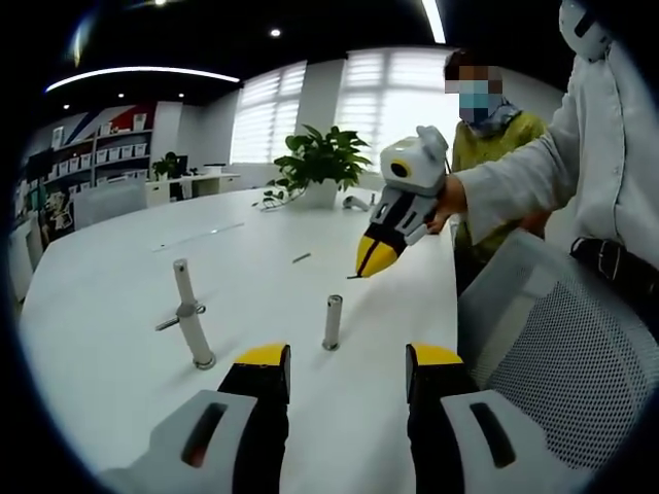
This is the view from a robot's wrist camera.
farther from viewpoint the spot at x=414, y=359 vs the spot at x=178, y=244 - The spot at x=178, y=244
measured depth of the spot at x=335, y=238 - 21.7 in
the spot at x=183, y=290 depth estimate - 8.3 in
camera-to-spot at x=246, y=243 distance - 17.7 in
line length the spot at x=414, y=359 to the spot at x=319, y=403 - 4.3 in
